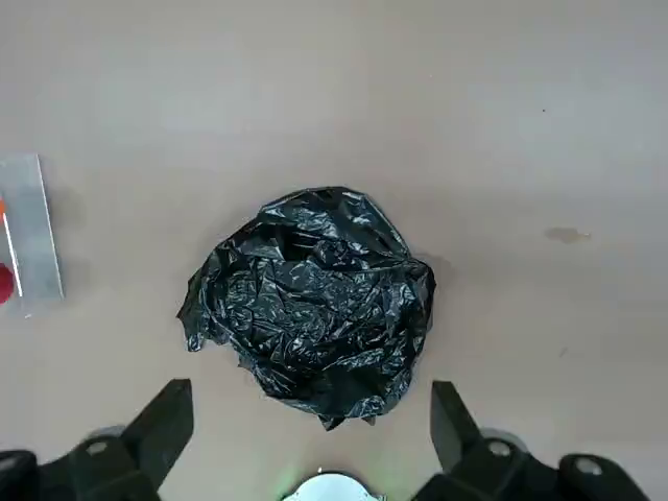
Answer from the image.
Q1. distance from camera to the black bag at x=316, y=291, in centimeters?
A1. 63.8

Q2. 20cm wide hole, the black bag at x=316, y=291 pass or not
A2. nope

